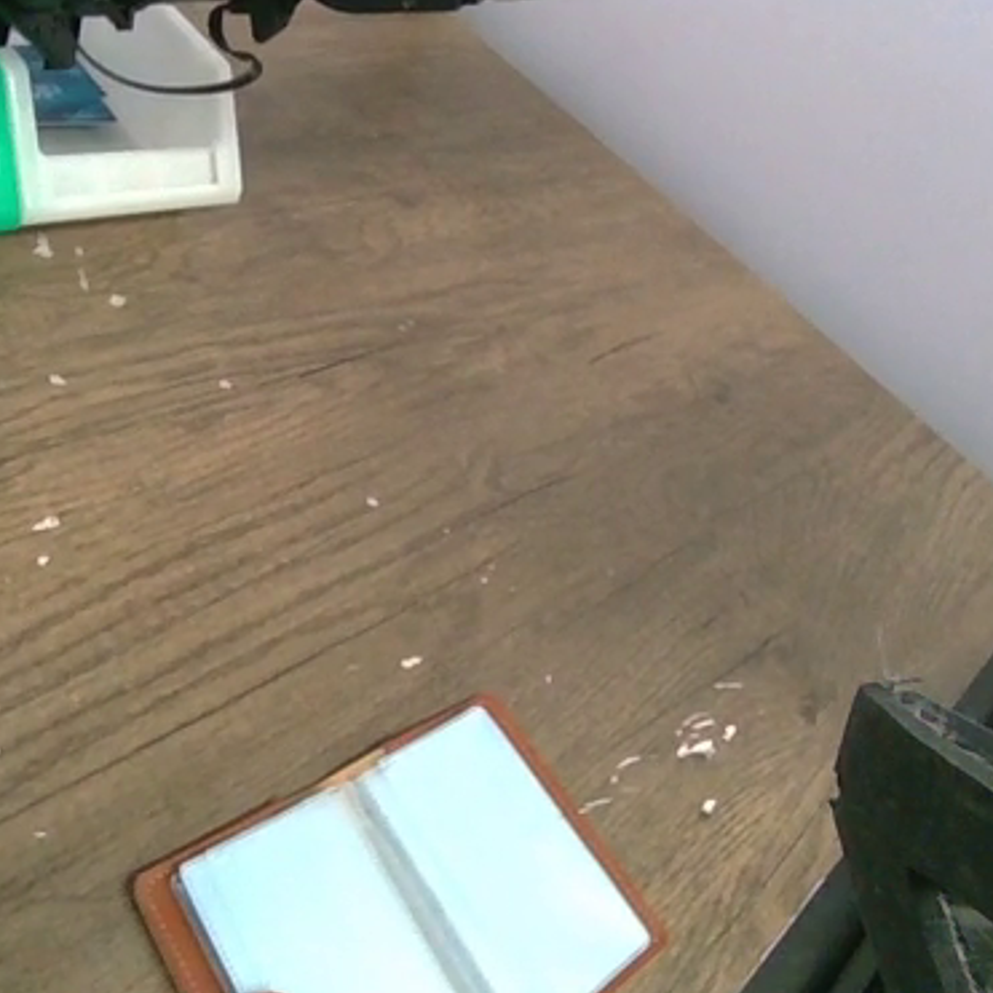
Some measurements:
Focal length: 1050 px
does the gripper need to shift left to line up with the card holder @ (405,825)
no
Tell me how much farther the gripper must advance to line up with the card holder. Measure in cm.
about 18.0 centimetres
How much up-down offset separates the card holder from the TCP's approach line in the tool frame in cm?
20.8 centimetres down
